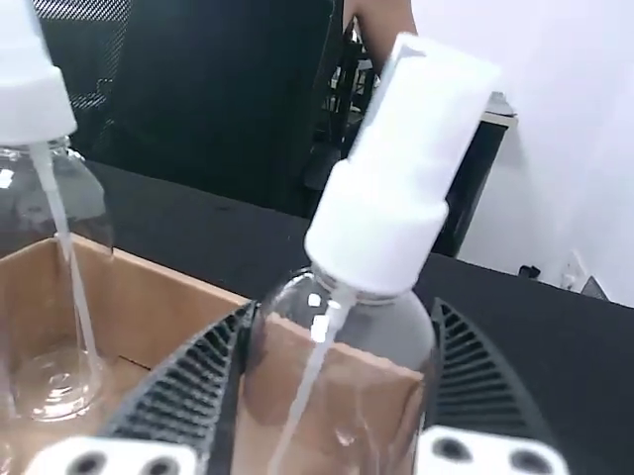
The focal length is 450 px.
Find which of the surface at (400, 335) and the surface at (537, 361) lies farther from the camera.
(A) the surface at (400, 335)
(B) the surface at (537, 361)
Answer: B
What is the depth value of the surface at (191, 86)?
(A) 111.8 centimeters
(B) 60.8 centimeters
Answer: B
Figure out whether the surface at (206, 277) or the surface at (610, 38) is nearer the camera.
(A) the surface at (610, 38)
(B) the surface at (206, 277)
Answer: B
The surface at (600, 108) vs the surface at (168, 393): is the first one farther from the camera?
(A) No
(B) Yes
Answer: B
